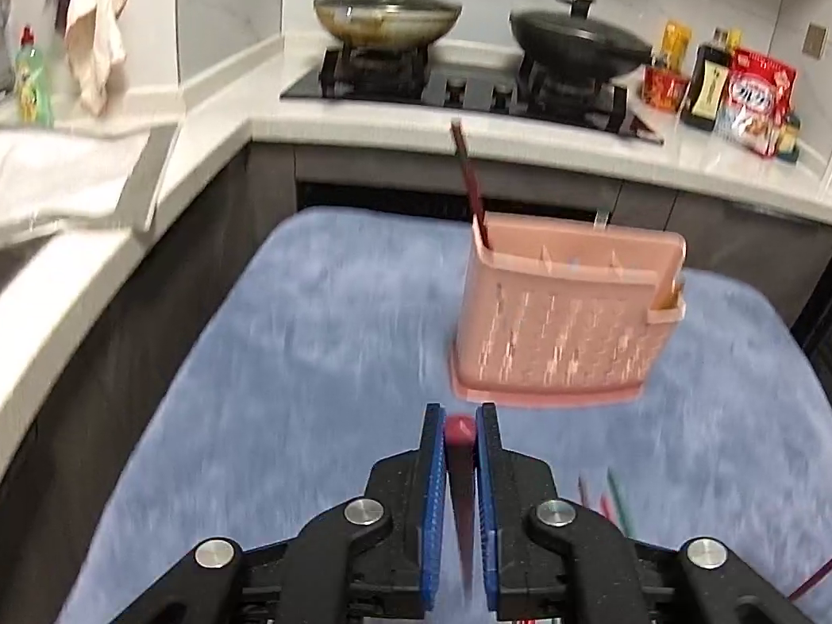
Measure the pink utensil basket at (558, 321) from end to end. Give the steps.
Real size ~ 16.4 cm
Edges: (559, 405), (581, 222)
Size in the image = sqrt((581 - 559)**2 + (405 - 222)**2) = 184 px
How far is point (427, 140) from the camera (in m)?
0.794
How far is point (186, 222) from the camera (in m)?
0.609
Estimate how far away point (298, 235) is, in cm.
58.3
